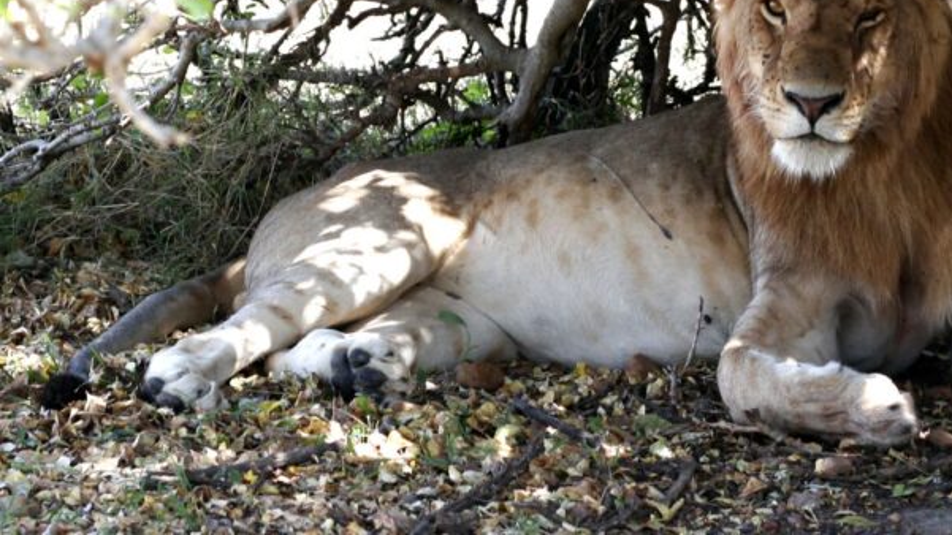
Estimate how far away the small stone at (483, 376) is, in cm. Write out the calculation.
Opposite edges: (455, 370), (504, 379)
True span ≈ 15.5 cm
Span in the image = sqrt((504 - 455)^2 + (379 - 370)^2) = 50 px
Focal length ≈ 3250 px
Depth = focal length * true span / span in the image = 3250 * 15.5 / 50 = 1007.5 cm
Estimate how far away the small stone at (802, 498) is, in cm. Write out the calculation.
Opposite edges: (787, 501), (823, 501)
True span ≈ 8.6 cm
Span in the image = 823 - 787 = 36 px
Depth = focal length * true span / span in the image = 3250 * 8.6 / 36 = 776.4 cm
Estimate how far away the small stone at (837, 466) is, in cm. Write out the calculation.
Opposite edges: (813, 468), (855, 465)
True span ≈ 10.5 cm
Span in the image = sqrt((855 - 813)^2 + (468 - 465)^2) = 42 px
Depth = focal length * true span / span in the image = 3250 * 10.5 / 42 = 812.5 cm
